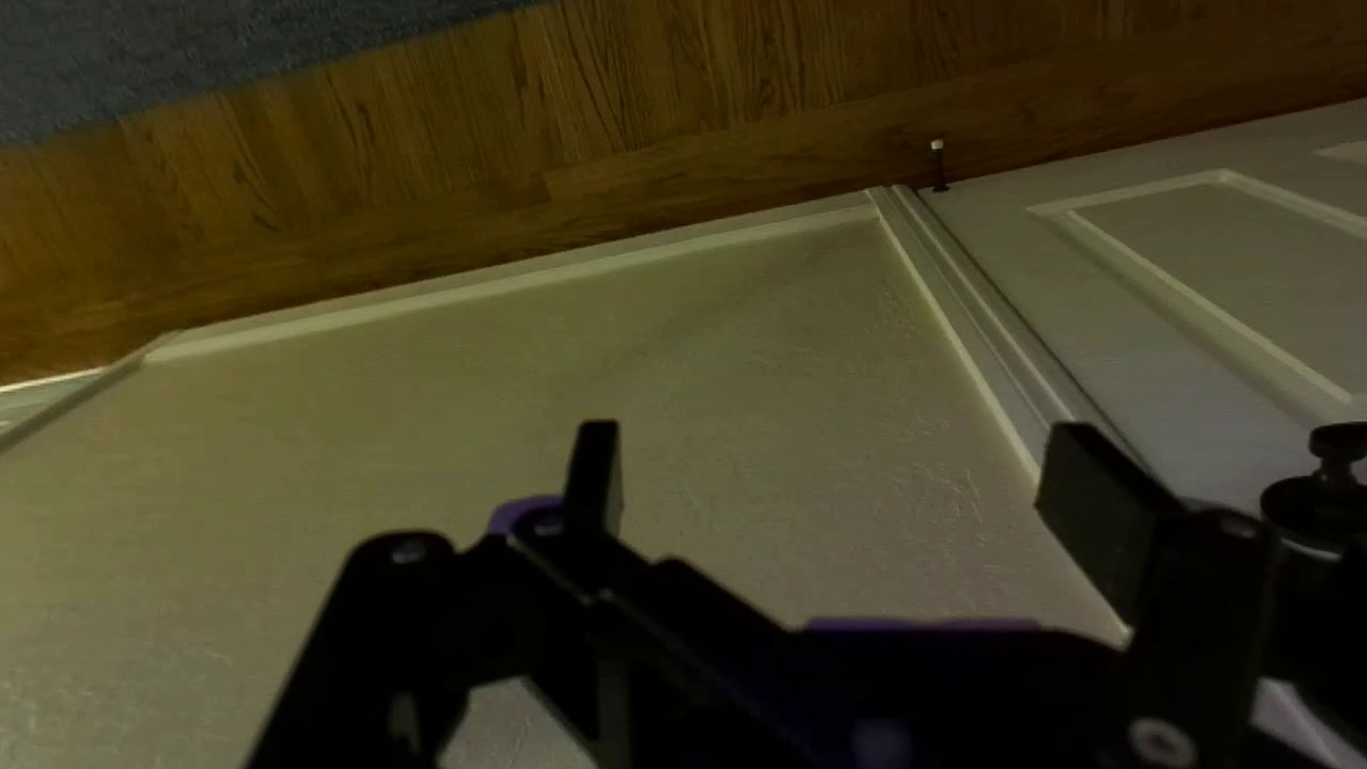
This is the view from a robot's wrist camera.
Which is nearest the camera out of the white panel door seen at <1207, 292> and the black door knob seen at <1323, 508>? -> black door knob
